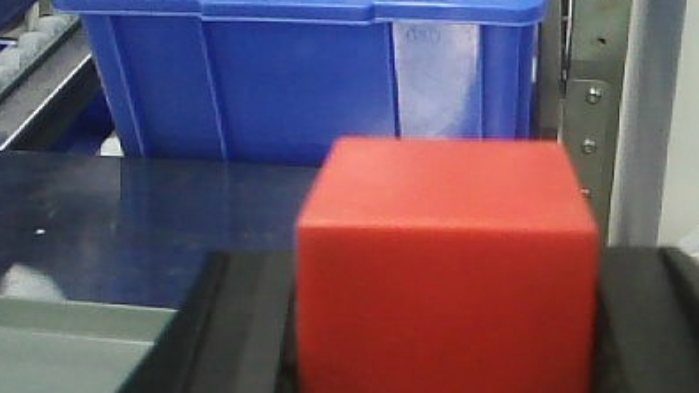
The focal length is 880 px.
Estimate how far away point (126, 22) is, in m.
0.62
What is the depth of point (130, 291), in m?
0.52
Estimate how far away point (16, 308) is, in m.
0.48
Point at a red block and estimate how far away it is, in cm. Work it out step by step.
Location: (448, 255)
Opposite edges: (298, 313), (593, 319)
Span in the image = √((593 − 298)² + (319 − 313)²) = 295 px
Real span ≈ 3.1 cm
Distance from the camera = focal length × real span / span in the image = 880 × 3.1 / 295 = 9.2 cm
